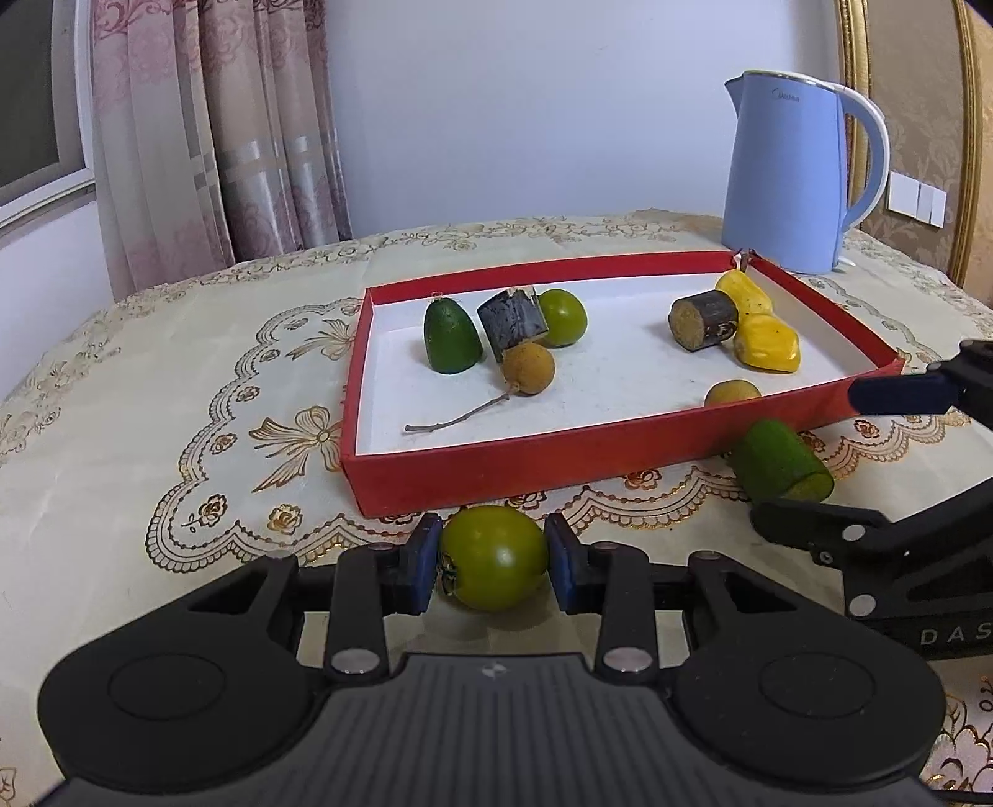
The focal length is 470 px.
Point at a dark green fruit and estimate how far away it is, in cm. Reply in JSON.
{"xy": [453, 346], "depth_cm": 26.3}
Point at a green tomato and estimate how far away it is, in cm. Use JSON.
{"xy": [494, 553], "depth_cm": 12.9}
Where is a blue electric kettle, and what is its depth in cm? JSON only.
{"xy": [787, 208], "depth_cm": 39.8}
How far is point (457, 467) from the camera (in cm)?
17.5
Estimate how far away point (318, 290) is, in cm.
41.8
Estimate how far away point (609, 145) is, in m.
1.019
